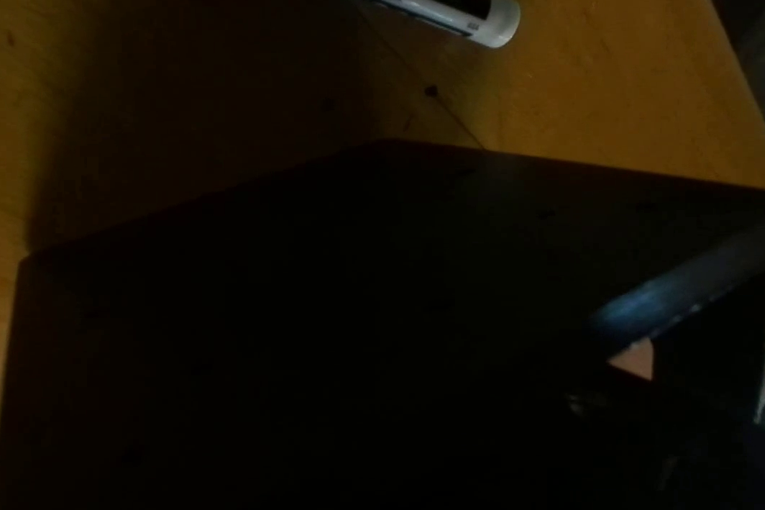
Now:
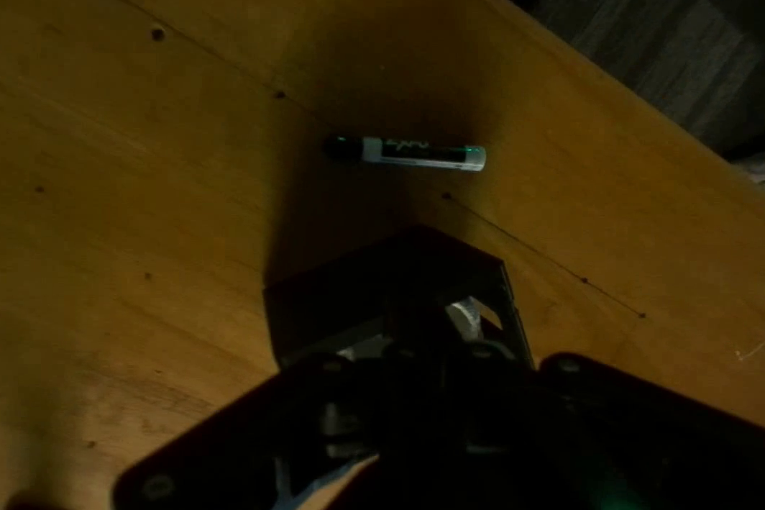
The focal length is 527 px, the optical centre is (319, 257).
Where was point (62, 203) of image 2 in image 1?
out of view
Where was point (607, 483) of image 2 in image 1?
on the gripper
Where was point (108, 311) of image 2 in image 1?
out of view
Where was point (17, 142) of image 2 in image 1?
out of view
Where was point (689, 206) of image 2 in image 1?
[713, 167]
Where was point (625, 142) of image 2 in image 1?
[674, 53]
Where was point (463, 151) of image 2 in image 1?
out of view
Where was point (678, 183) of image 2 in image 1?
[710, 131]
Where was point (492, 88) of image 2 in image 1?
out of view
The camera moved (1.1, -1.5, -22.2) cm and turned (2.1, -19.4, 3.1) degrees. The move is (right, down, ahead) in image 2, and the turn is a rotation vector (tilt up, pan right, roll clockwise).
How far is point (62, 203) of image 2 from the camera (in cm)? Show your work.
Same point in image 1: out of view, so can't triangulate
Depth by eye ≈ 37.0 cm
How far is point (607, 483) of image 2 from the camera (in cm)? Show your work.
Same point in image 1: it moves with the camera, so can't triangulate
Depth by eye ≈ 7.6 cm
